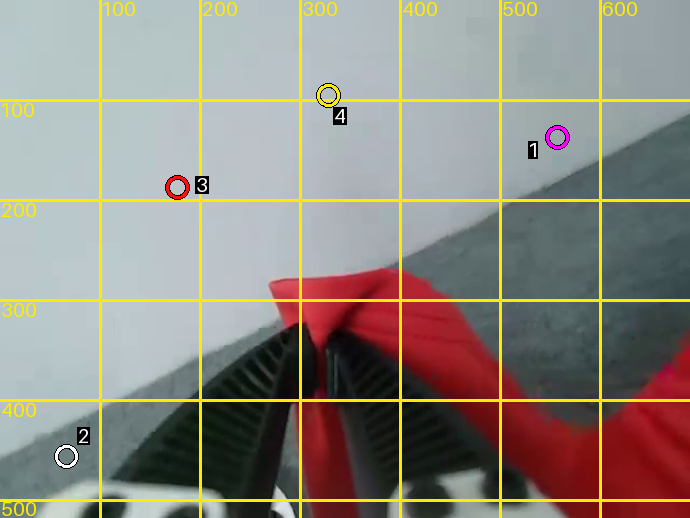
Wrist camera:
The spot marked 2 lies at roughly 20.7 inches from the camera.
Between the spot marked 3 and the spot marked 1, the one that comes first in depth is the spot marked 3.
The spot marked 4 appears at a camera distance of 18.0 inches.
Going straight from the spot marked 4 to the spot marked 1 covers 11.3 inches.
